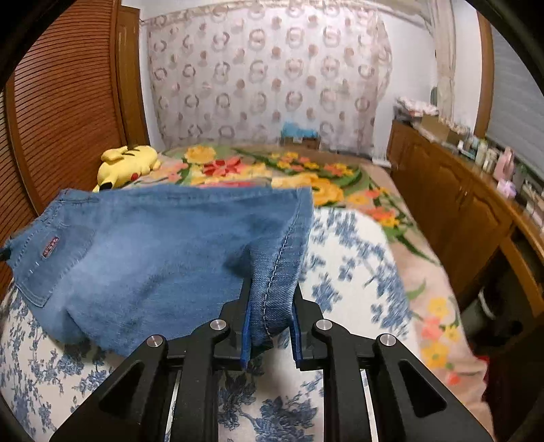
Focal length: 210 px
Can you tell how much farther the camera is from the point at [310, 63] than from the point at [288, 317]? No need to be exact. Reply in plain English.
Something like 123 centimeters.

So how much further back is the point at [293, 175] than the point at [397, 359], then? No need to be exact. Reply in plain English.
The point at [293, 175] is 92 centimeters farther back.

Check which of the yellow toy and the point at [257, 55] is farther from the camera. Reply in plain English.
I think the point at [257, 55].

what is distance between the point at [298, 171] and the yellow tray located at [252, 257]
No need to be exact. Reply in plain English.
I can't see the yellow tray here.

